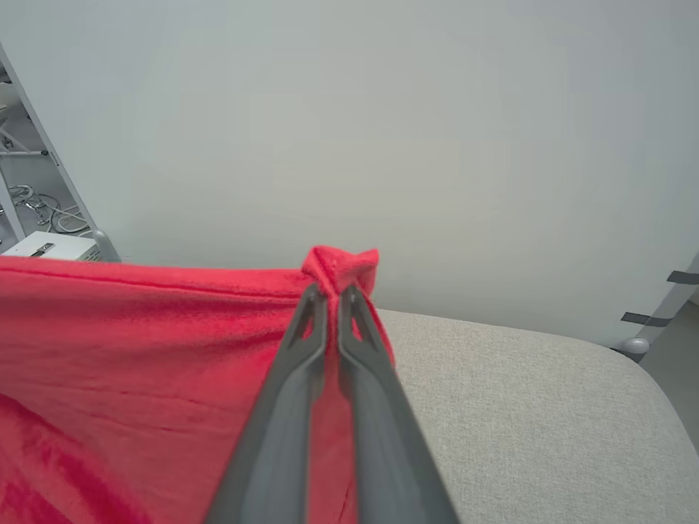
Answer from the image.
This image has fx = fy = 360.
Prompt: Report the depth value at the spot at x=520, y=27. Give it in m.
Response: 0.397m.

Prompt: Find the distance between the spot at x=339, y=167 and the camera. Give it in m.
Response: 0.565m.

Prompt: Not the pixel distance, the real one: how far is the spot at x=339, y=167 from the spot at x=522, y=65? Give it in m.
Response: 0.269m.

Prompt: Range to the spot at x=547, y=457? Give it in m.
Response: 0.350m.

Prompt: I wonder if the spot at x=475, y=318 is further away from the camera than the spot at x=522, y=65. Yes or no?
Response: Yes.

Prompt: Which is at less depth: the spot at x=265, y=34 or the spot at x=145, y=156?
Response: The spot at x=265, y=34.

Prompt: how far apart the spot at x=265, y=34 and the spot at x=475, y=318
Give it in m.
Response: 0.577m.

